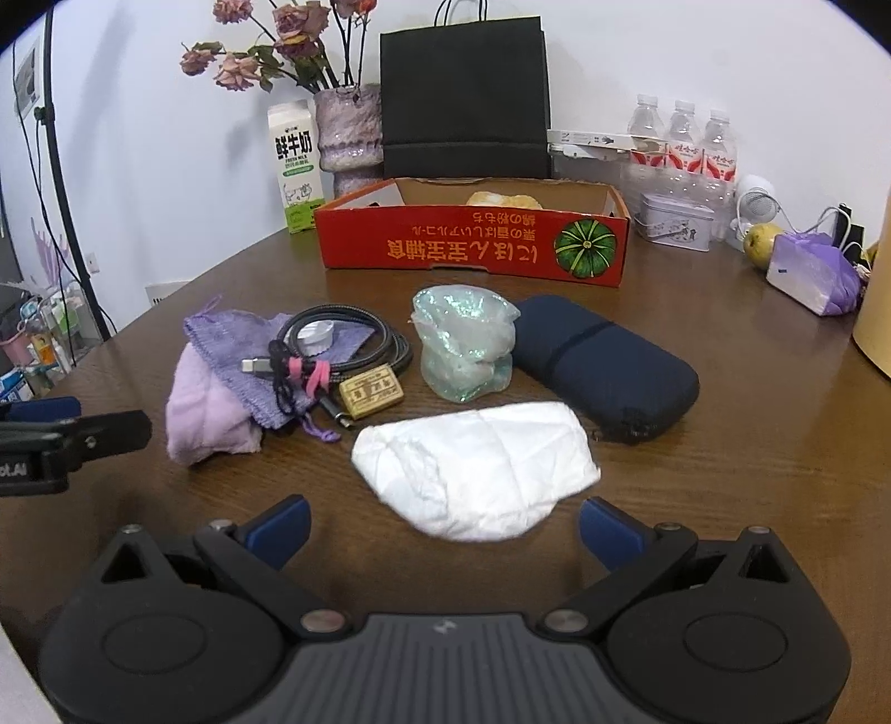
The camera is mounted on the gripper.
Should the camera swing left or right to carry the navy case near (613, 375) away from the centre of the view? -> left
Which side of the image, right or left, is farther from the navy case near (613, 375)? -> left
